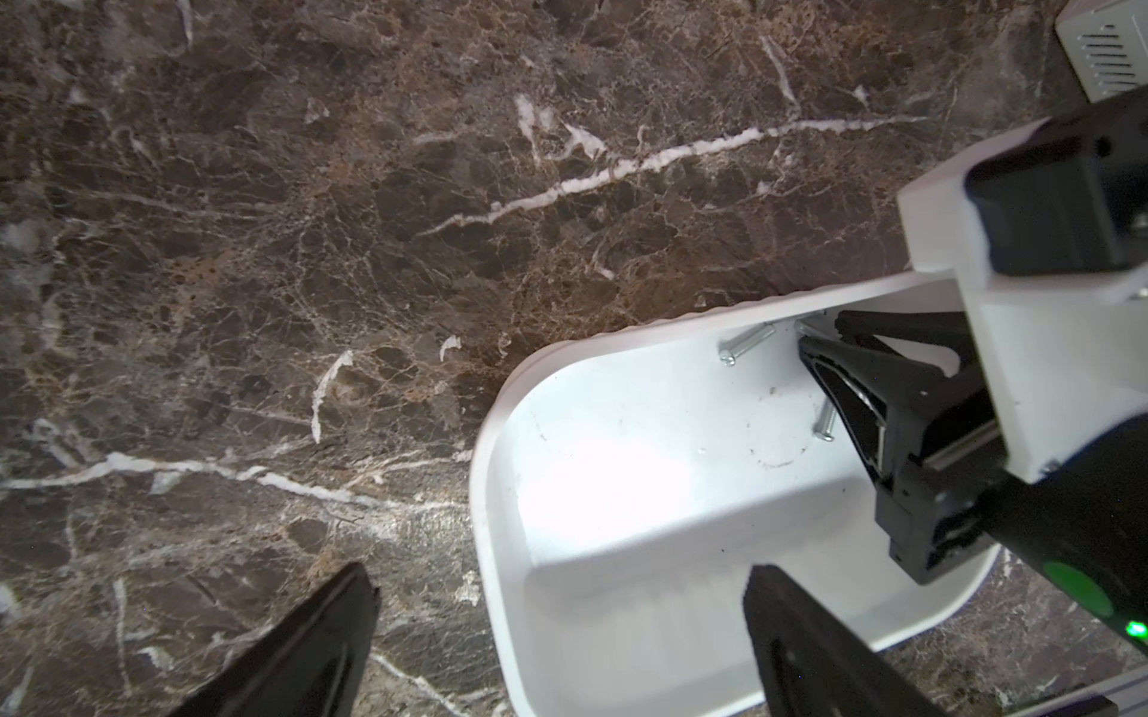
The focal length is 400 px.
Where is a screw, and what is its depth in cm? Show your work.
Pixel: (727, 354)
Edges: (721, 360), (775, 329)
Span in the image = √((775 - 721)² + (360 - 329)²) = 62 px
Real span ≈ 3.5 cm
Depth = focal length × real span / span in the image = 400 × 3.5 / 62 = 22.6 cm
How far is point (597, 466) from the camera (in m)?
0.211
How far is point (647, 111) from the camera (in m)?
0.188
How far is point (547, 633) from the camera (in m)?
0.202
